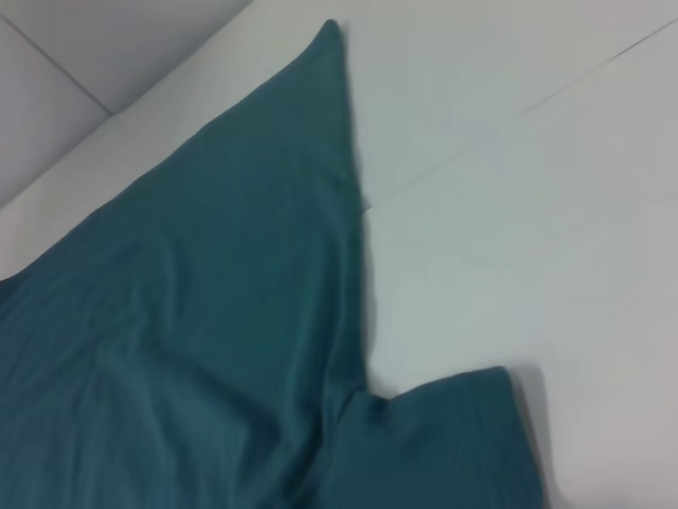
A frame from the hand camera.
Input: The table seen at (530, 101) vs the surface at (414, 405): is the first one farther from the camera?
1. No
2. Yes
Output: 2.
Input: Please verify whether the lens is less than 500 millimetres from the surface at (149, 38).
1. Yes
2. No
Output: 2.
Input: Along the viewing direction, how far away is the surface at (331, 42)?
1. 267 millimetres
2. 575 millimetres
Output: 2.
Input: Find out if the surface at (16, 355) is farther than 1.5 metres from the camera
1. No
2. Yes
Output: 1.
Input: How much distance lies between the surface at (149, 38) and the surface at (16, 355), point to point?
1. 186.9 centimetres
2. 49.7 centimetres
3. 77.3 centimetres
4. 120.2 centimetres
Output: 2.
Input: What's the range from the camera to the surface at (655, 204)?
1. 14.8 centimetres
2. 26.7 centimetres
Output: 2.
